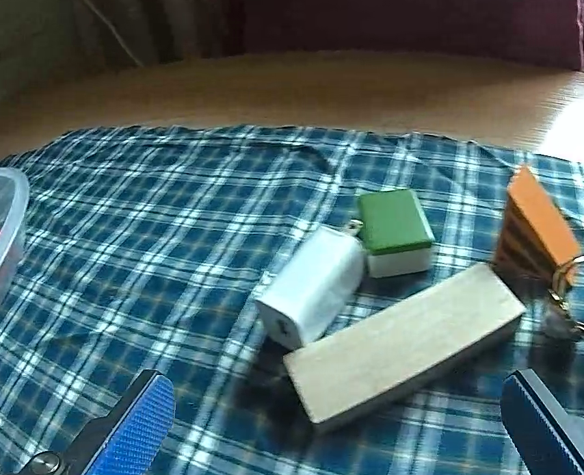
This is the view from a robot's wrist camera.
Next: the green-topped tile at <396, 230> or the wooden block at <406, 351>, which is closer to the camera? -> The wooden block, it seems.
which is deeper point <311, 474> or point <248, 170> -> Point <248, 170> lies farther out.
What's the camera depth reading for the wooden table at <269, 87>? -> About 0.363 m from the camera.
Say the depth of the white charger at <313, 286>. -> The depth is 0.153 m.
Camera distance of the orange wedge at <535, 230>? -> Close to 0.156 m.
